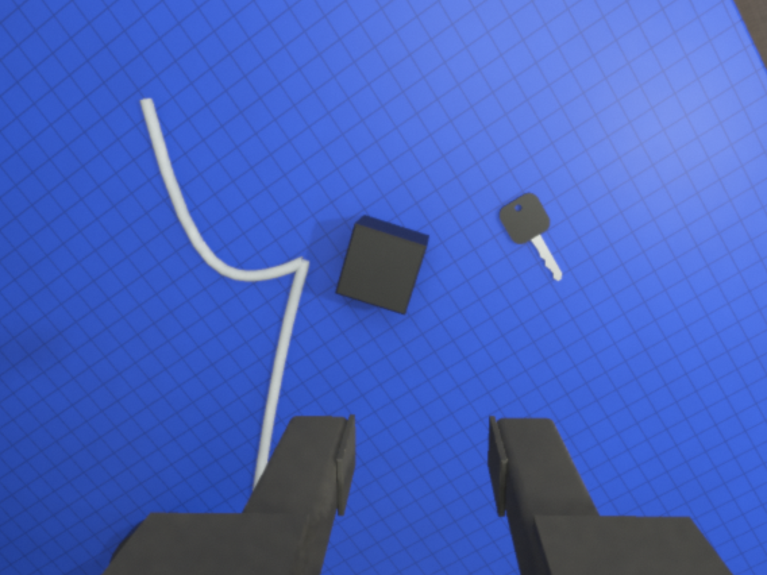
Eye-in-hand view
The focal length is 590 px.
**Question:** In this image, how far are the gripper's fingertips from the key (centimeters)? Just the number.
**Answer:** 25.1

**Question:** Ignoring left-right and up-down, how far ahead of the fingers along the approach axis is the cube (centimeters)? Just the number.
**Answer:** 20.9

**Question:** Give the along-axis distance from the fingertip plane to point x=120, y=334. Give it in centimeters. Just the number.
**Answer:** 25.9

